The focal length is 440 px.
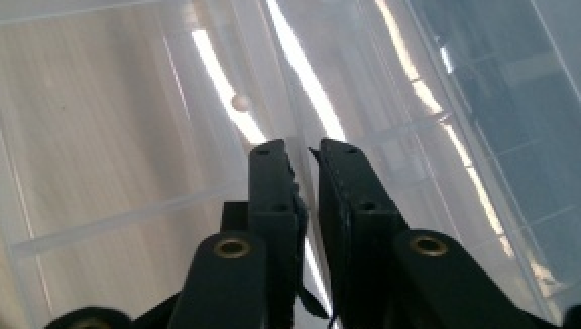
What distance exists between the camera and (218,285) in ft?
0.206

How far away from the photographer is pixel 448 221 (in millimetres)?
320

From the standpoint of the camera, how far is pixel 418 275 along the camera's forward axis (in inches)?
2.60

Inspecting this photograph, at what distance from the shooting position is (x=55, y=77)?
0.263m

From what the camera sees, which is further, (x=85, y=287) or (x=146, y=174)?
(x=146, y=174)

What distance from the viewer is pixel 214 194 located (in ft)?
0.915

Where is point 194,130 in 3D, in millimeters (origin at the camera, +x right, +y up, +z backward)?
(-63, 23, -284)

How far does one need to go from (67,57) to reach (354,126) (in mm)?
195

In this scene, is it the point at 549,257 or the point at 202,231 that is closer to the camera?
the point at 202,231

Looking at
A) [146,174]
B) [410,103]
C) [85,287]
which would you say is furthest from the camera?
[410,103]

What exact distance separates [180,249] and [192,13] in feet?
0.536

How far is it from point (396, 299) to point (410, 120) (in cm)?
26.5

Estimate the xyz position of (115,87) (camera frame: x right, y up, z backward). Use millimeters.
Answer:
(-112, 49, -274)

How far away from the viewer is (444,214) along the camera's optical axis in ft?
1.048

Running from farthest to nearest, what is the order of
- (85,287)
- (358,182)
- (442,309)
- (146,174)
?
(146,174), (85,287), (358,182), (442,309)

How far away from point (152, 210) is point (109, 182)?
1.20 inches

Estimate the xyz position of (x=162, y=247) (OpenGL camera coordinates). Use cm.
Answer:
(-7.7, -4.9, -26.1)

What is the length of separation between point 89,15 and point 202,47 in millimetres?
77

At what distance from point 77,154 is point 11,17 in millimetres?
100

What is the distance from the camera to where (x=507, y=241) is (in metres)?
0.330

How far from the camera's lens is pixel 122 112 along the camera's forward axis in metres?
0.271

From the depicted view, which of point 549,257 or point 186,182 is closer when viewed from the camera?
point 186,182

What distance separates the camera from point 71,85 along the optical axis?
26.5cm
